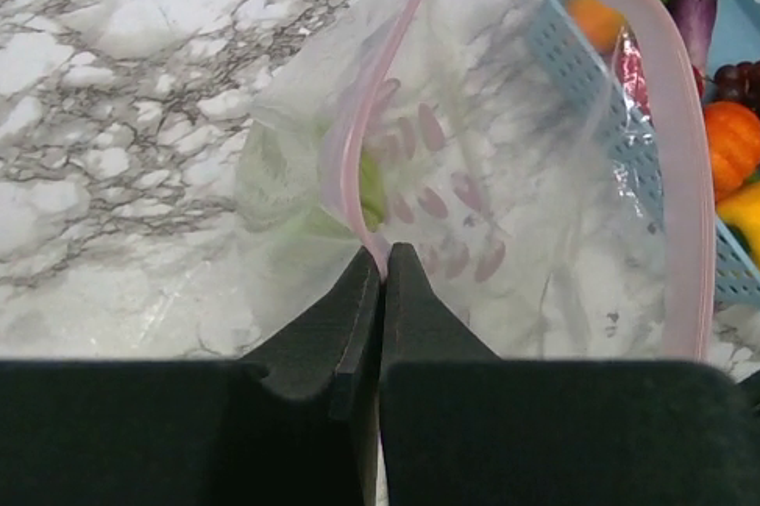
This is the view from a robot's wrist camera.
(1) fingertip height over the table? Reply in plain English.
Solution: The tips are 31.3 centimeters up.
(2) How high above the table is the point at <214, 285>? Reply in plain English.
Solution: Its height is 0.0 centimeters.
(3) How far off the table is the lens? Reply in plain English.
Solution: It's 46.2 centimeters up.
